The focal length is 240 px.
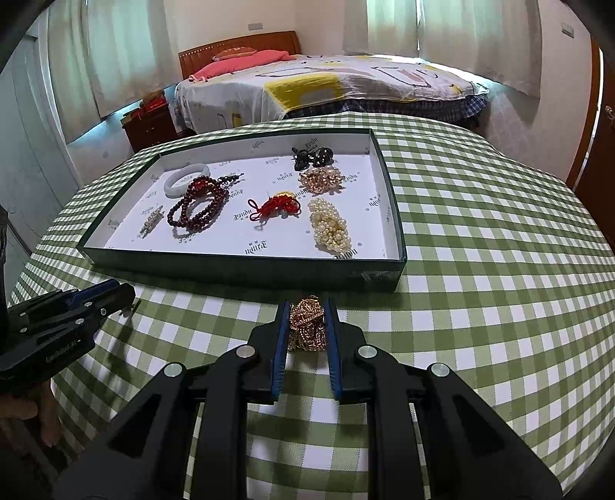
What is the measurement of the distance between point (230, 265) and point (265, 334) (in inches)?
2.74

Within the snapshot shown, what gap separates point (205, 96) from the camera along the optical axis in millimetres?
876

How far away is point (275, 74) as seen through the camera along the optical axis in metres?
0.625

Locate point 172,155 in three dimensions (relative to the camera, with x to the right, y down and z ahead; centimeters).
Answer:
(-21.5, -14.8, 31.2)

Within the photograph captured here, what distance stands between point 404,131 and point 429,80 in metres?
0.790

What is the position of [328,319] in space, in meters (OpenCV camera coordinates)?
(0.010, 0.032, 0.102)

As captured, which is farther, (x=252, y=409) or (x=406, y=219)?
(x=406, y=219)

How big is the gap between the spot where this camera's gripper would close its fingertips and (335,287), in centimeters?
3.1

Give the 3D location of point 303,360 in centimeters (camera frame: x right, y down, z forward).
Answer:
(-0.3, 6.6, 12.9)

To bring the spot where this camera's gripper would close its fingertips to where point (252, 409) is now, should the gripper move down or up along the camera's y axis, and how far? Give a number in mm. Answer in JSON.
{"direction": "down", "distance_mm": 54}

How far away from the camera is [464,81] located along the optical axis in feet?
2.911

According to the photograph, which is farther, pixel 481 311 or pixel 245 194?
pixel 245 194

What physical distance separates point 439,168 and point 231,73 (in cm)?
186.9

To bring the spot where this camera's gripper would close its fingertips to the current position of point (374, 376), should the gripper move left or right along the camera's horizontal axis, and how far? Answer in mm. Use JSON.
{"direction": "right", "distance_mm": 20}

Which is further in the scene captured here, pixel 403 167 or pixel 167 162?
pixel 167 162

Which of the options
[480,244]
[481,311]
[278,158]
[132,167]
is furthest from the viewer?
[132,167]

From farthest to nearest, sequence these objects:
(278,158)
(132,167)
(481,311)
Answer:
(132,167) > (278,158) > (481,311)

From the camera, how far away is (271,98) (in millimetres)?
469

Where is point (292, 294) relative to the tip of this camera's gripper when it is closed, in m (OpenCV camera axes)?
(-0.011, -0.005, 0.031)

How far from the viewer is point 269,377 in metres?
0.069

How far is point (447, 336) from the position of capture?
12.5 centimetres

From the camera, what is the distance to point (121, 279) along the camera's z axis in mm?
183

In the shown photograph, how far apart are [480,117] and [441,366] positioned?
69.25 inches

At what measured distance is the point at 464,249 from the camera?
17.0 centimetres

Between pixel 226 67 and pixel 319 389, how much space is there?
2.227m

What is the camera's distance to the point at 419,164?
0.872 ft

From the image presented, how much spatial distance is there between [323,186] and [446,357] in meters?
0.186
